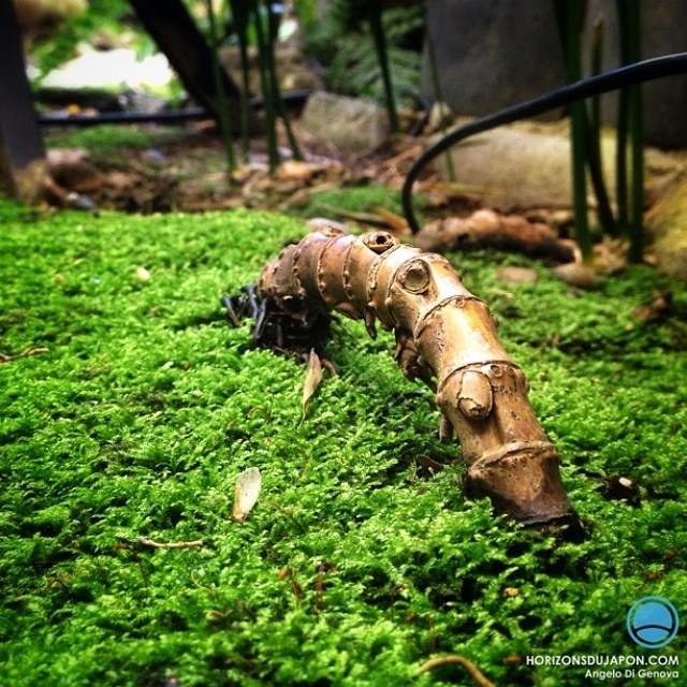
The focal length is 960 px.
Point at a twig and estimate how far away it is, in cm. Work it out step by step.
Position in the image: (166, 544)
Opposite edges: (131, 541), (202, 544)
Size in the image = sqrt((202 - 131)**2 + (544 - 541)**2) = 71 px
Physical size ~ 2.2 cm
Depth = focal length * physical size / size in the image = 960 * 2.2 / 71 = 29.7 cm
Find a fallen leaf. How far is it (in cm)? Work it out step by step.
Position in the image: (311, 380)
Opposite edges: (302, 422), (313, 349)
Size in the image = sqrt((313 - 302)**2 + (422 - 349)**2) = 74 px
Physical size ~ 2.8 cm
Depth = focal length * physical size / size in the image = 960 * 2.8 / 74 = 36.3 cm
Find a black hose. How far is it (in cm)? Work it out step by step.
Position in the image: (158, 116)
Opposite edges: (40, 125), (306, 99)
Size in the image = sqrt((306 - 40)**2 + (125 - 99)**2) = 267 px
Physical size ~ 26.1 cm
Depth = focal length * physical size / size in the image = 960 * 26.1 / 267 = 93.8 cm
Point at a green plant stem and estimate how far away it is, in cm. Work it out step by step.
Position in the image: (596, 139)
Opposite edges: (596, 23), (607, 233)
Size in the image = sqrt((607 - 596)**2 + (233 - 23)**2) = 210 px
Physical size ~ 11.9 cm
Depth = focal length * physical size / size in the image = 960 * 11.9 / 210 = 54.4 cm
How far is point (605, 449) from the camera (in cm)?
34.9
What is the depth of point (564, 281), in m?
0.524
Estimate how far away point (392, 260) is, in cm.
33.0
